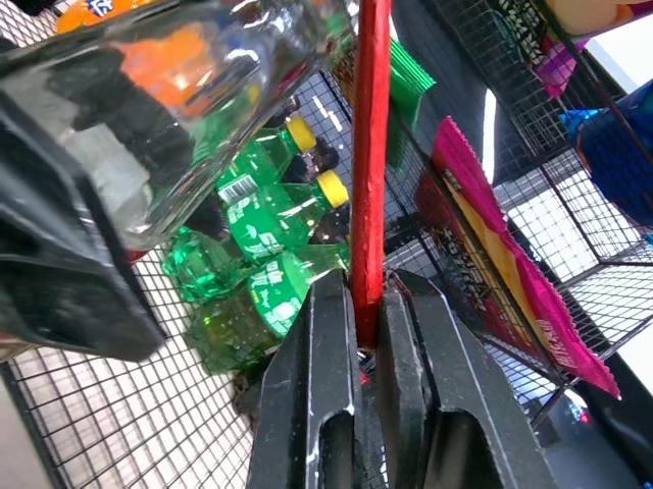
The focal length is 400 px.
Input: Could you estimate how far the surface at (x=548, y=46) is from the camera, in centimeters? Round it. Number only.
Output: 29
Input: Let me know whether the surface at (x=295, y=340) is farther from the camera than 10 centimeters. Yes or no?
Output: No
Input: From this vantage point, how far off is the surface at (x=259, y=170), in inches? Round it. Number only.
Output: 13
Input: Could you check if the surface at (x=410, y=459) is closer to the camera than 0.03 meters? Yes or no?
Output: No
